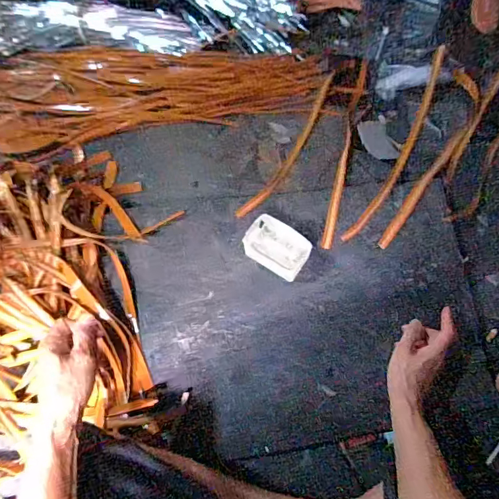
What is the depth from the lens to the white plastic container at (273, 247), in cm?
67.5
